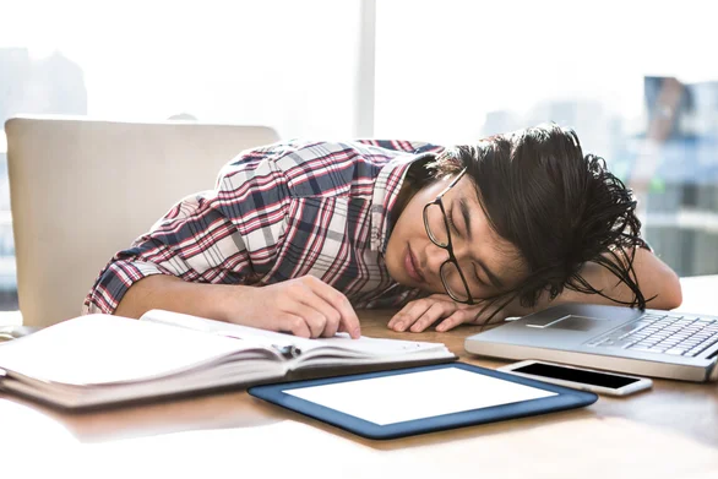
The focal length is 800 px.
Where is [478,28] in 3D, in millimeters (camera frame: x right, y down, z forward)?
(414, -731, 2789)

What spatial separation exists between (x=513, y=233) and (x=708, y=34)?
2662 mm

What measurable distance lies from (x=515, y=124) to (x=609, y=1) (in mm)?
619

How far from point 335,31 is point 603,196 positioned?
5.01 ft

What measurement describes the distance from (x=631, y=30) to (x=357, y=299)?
219 centimetres

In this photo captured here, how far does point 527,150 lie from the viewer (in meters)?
1.21

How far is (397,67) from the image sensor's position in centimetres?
268

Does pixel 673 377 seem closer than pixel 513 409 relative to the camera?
No

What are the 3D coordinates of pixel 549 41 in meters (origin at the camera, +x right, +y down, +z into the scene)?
(0.70, -0.73, 2.96)

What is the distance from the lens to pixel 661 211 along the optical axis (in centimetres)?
347

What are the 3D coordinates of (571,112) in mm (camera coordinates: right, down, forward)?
(821, -492, 3105)

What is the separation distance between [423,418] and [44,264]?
1.16m

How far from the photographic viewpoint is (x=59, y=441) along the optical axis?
21.1 inches

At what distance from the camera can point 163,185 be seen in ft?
5.32

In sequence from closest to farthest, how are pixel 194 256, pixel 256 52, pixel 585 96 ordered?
pixel 194 256 → pixel 256 52 → pixel 585 96

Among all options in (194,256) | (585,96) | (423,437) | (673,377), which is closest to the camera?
(423,437)

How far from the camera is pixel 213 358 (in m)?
0.66

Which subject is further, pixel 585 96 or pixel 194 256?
pixel 585 96

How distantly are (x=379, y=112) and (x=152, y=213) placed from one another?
1226 millimetres

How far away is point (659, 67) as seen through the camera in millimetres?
3215

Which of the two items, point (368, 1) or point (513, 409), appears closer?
point (513, 409)

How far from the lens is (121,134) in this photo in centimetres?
159

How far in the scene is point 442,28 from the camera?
8.90 feet
